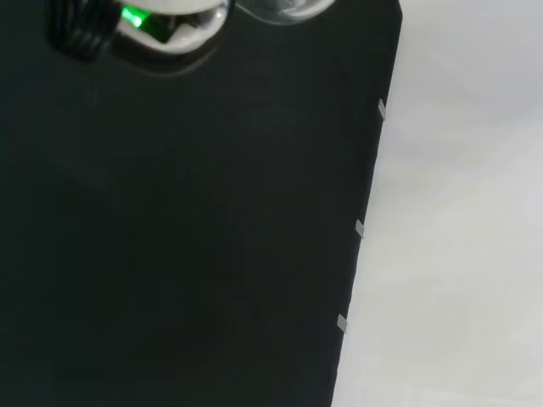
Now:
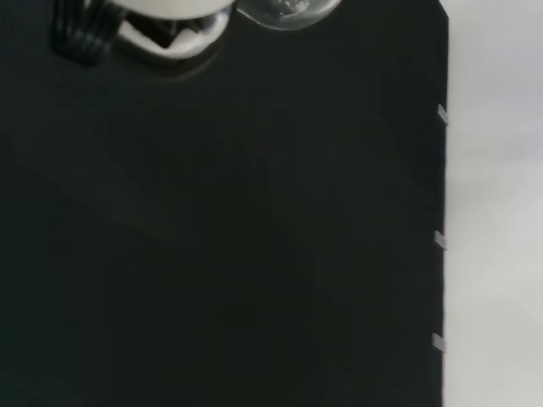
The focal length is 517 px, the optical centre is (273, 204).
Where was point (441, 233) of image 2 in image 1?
[361, 222]
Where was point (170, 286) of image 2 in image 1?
[107, 242]
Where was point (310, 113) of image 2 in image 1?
[266, 86]
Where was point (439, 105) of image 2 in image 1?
[380, 100]
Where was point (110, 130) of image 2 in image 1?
[68, 69]
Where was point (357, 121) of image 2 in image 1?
[307, 102]
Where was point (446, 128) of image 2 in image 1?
[383, 123]
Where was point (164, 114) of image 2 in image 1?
[125, 61]
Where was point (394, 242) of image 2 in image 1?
[320, 225]
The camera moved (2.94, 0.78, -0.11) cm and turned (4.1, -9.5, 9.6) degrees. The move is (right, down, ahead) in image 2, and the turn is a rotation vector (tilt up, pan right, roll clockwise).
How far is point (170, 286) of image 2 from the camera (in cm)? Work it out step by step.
In image 1: (107, 242)
Lens distortion: small
Without the rotation = (107, 242) rotated by (-4.1, 9.5, -9.6) degrees = (207, 297)
Parallax in x = 207 − 170 = 37 px
Pixels from centre = 207 − 273 = -66 px
Depth = (focal length × move right − pixels from centre × move ahead) ÷ parallax = (517 × 2.94 − (-66) × (-0.11)) ÷ 37 = (1519.98 − 7.26) ÷ 37 = 1512.72 ÷ 37 = 40.9 cm
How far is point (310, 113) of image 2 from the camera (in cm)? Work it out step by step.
In image 1: (266, 86)
Lens distortion: small
Without the rotation = (266, 86) rotated by (-4.1, 9.5, -9.6) degrees = (335, 119)
Parallax in x = 335 − 310 = 25 px
Pixels from centre = 335 − 273 = 62 px
Depth = (focal length × move right − pixels from centre × move ahead) ÷ parallax = (517 × 2.94 − 62 × (-0.11)) ÷ 25 = (1519.98 − (-6.82)) ÷ 25 = 1526.8 ÷ 25 = 61.1 cm
